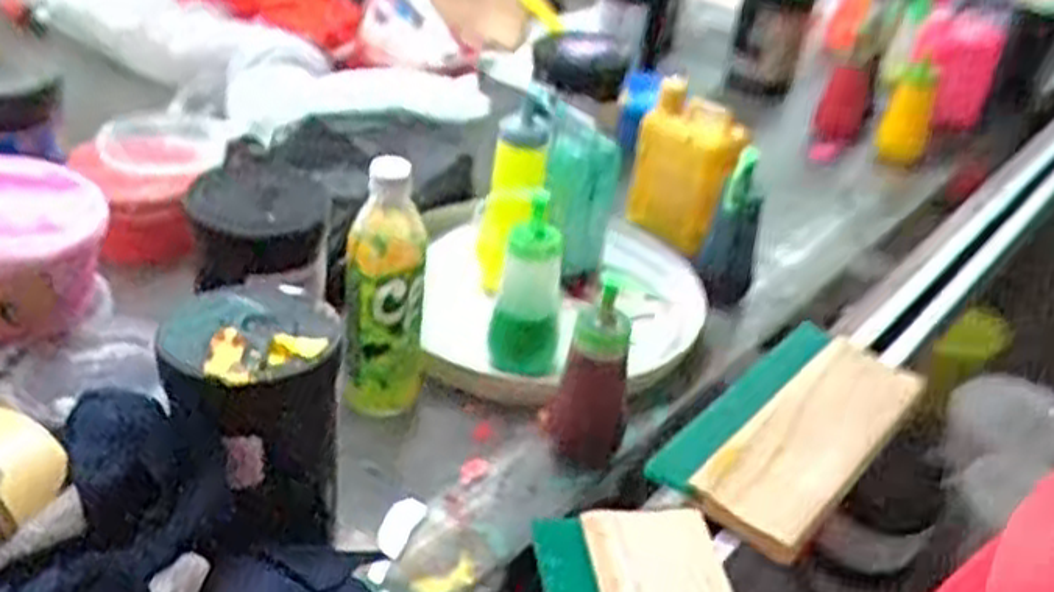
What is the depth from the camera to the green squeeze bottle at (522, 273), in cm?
88.7
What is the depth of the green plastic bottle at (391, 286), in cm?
80.4
